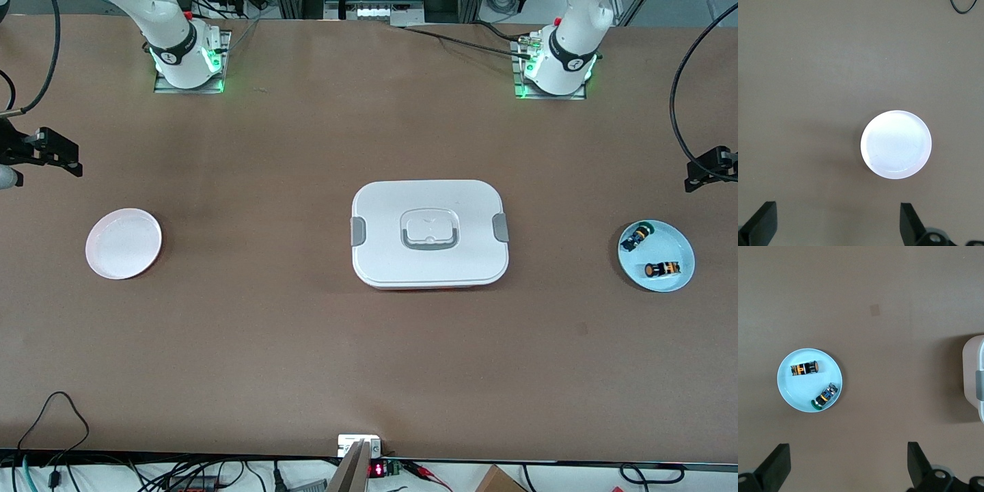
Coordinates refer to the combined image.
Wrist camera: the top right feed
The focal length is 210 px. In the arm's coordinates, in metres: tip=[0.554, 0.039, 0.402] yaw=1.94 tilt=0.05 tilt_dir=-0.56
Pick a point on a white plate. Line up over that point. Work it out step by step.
White plate: pixel (896, 144)
Going straight down, the gripper lands at: (854, 131)
Offset right in the image ≈ 0.111 m
Offset up in the image ≈ -0.037 m
Image right, in the arm's axes = (cos(yaw), sin(yaw)) = (cos(1.94), sin(1.94)) = (-0.361, 0.933)
Image up, in the arm's axes = (-sin(yaw), cos(yaw)) = (-0.933, -0.361)
Move = offset right · image right + offset up · image up = 0.111 · (-0.361, 0.933) + (-0.037) · (-0.933, -0.361) = (-0.006, 0.117) m
New position = tip + move = (0.554, 0.039) + (-0.006, 0.117) = (0.548, 0.156) m
Distance to move = √((-0.006)² + 0.117²) = 0.117 m
Lined up already (within 0.02 m)? 0.117 ≥ 0.02, so no
